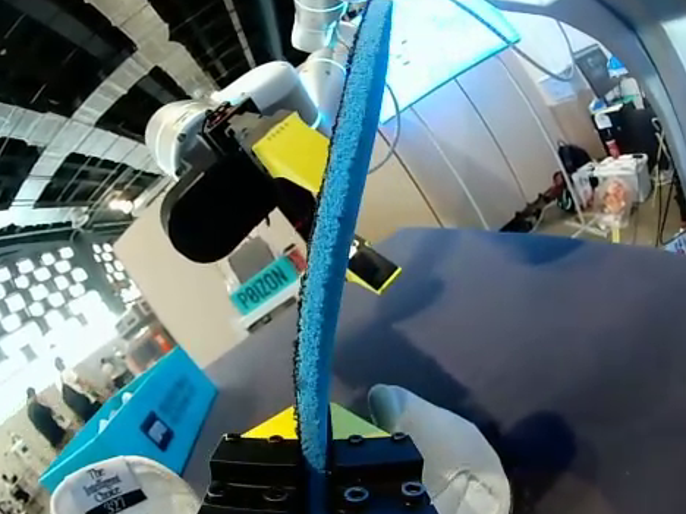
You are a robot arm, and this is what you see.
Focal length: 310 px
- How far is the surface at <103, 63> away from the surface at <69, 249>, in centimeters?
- About 423.7 centimeters.
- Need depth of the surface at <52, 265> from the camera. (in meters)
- 4.375 meters or so.
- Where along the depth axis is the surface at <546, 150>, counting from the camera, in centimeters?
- I'd say 210.7 centimeters.
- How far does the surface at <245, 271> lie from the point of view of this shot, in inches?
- I'd estimate 69.3 inches.
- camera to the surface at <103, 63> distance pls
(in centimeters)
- Estimated at 280.5 centimeters.
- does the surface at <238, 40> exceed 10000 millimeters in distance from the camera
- No
